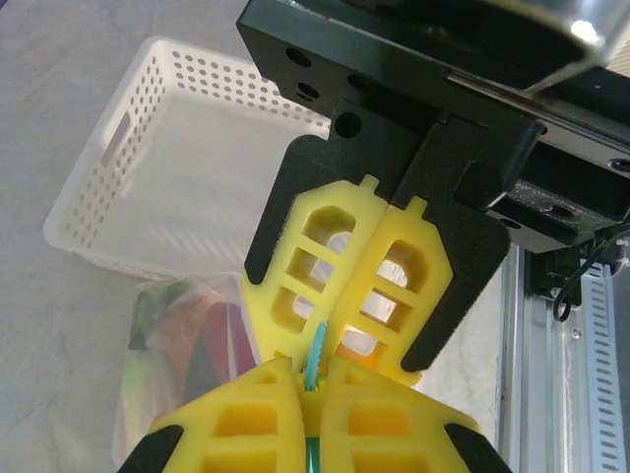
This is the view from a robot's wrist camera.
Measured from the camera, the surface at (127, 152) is 42cm away.
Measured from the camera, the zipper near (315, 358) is 9cm away.
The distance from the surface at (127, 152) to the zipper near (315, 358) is 40cm.
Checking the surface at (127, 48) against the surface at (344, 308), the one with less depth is the surface at (344, 308).
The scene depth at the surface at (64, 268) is 39cm.
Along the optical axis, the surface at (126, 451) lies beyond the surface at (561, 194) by 25cm.
